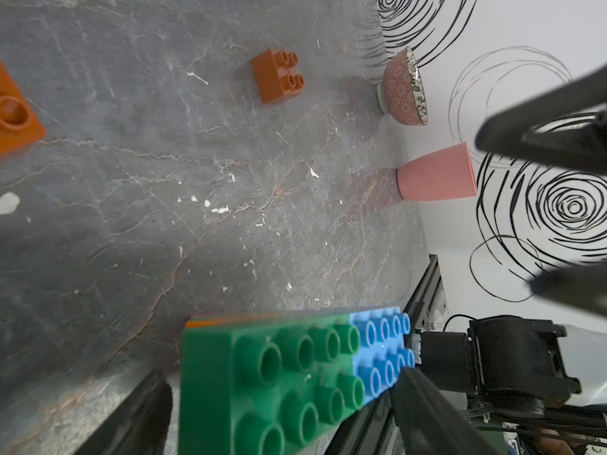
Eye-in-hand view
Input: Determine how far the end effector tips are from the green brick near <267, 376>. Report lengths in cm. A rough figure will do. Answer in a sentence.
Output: The green brick near <267, 376> sits 2 cm from the gripper's fingertips.
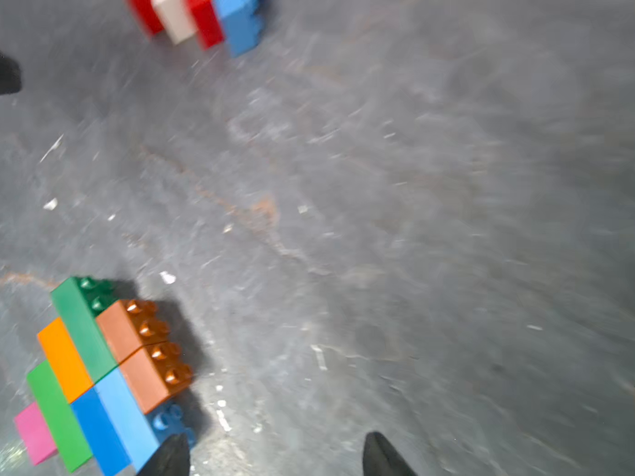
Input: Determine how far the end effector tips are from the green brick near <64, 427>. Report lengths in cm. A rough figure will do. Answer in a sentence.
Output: The green brick near <64, 427> sits 16 cm from the gripper's fingertips.
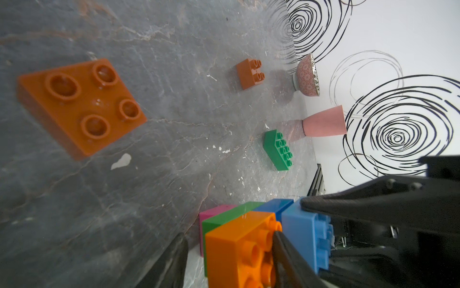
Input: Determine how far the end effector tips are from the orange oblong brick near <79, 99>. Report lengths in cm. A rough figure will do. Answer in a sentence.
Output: The orange oblong brick near <79, 99> sits 10 cm from the gripper's fingertips.
